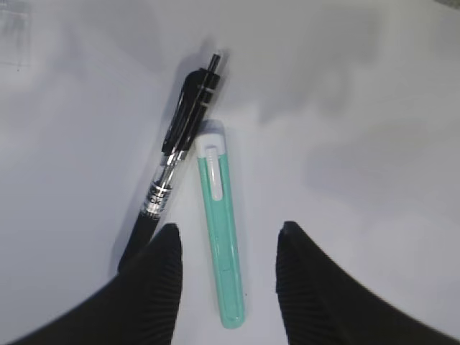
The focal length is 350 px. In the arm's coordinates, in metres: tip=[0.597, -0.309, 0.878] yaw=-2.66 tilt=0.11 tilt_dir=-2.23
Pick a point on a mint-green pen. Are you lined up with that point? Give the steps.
Mint-green pen: at (210, 141)
Where the gripper would land: (212, 159)
Gap right in the picture ≈ -0.001 m
Gap up in the picture ≈ 0.009 m
Picture right, in the arm's axes = (cos(yaw), sin(yaw)) = (cos(-2.66), sin(-2.66)) = (-0.886, -0.463)
Picture up, in the arm's axes = (-sin(yaw), cos(yaw)) = (0.463, -0.886)
Move = gap right · picture right + gap up · picture up = -0.001 · (-0.886, -0.463) + 0.009 · (0.463, -0.886) = (0.005, -0.008) m
Goal = tip + move = (0.597, -0.309) + (0.005, -0.008) = (0.602, -0.317) m
Length of the move = √(0.005² + (-0.008)²) = 0.009 m
Lined up (within 0.02 m)? 0.009 < 0.02, so yes
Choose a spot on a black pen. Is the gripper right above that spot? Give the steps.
Black pen: at (200, 84)
Where the gripper would land: (212, 159)
Gap right in the picture ≈ -0.005 m
Gap up in the picture ≈ 0.038 m
Picture right, in the arm's axes = (cos(yaw), sin(yaw)) = (cos(-2.66), sin(-2.66)) = (-0.886, -0.463)
Picture up, in the arm's axes = (-sin(yaw), cos(yaw)) = (0.463, -0.886)
Move = gap right · picture right + gap up · picture up = -0.005 · (-0.886, -0.463) + 0.038 · (0.463, -0.886) = (0.022, -0.031) m
Goal = tip + move = (0.597, -0.309) + (0.022, -0.031) = (0.619, -0.340) m
Length of the move = √(0.022² + (-0.031)²) = 0.038 m
Lined up (within 0.02 m)? 0.038 ≥ 0.02, so no
